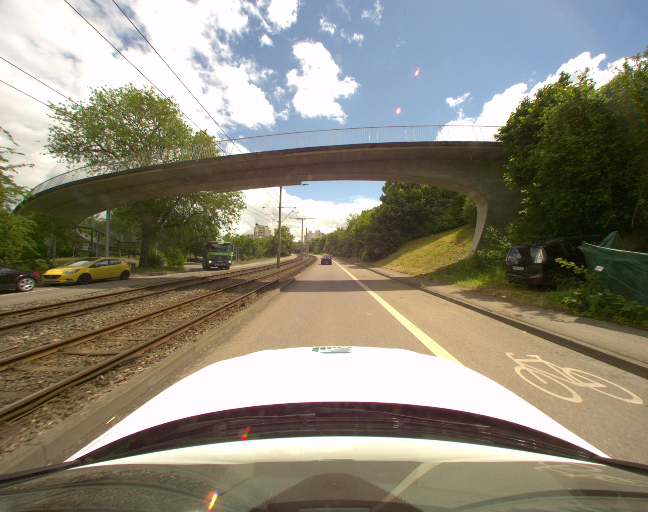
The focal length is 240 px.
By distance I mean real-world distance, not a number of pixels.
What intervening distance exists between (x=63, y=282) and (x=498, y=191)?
25588 mm

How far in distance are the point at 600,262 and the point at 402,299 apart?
4.90 m

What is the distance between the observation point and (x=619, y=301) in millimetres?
4827

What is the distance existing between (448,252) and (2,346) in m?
23.1

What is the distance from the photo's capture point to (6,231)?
42.5 ft

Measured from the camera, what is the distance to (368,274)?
2014cm

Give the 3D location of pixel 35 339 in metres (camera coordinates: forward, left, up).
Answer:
(4.61, 5.56, -1.60)

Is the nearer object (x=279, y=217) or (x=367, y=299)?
(x=367, y=299)

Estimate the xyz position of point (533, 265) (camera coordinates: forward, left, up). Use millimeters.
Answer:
(7848, -6643, -362)

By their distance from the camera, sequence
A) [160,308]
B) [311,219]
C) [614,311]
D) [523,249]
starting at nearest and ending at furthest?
[614,311] < [160,308] < [523,249] < [311,219]

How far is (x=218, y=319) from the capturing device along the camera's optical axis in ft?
21.0

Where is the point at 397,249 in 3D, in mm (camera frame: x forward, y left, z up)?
(31342, -8894, 696)

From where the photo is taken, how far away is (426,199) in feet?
97.1

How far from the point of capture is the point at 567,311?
5741 millimetres

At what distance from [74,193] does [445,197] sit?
115 ft

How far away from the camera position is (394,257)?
91.2 feet

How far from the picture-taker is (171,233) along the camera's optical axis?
24718 mm

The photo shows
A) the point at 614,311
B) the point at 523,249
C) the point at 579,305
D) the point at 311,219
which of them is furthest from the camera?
the point at 311,219

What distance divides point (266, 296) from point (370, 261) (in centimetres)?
2887

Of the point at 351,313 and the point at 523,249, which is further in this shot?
the point at 523,249

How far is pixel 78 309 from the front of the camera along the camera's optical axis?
7.40 meters

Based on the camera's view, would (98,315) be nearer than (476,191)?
Yes

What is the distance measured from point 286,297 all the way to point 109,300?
630cm
